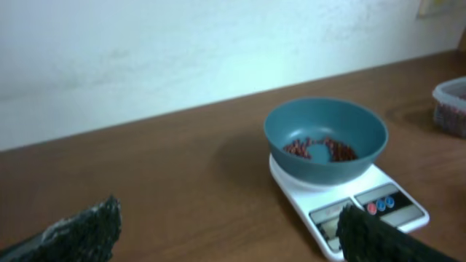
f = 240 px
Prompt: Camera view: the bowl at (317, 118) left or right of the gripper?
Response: Right.

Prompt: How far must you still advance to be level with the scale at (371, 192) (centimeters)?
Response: 18.9 centimeters.

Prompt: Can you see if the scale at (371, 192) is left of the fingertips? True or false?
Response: False.

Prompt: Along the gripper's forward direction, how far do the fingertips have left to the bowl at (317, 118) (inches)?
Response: 12.6 inches.

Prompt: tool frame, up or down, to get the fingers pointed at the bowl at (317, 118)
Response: Down.

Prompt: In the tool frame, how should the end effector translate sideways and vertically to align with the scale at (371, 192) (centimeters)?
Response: Right: 19.5 centimeters and down: 15.1 centimeters.

